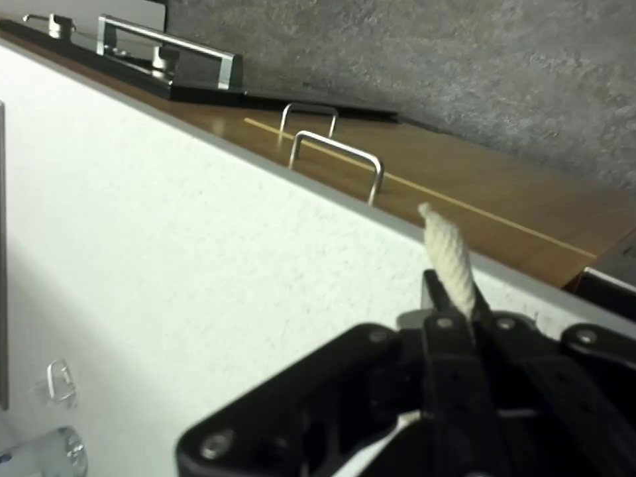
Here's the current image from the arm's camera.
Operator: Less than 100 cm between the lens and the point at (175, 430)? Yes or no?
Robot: yes
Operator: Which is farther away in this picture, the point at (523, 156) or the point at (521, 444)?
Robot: the point at (523, 156)
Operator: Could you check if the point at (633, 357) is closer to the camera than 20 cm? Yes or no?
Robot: yes
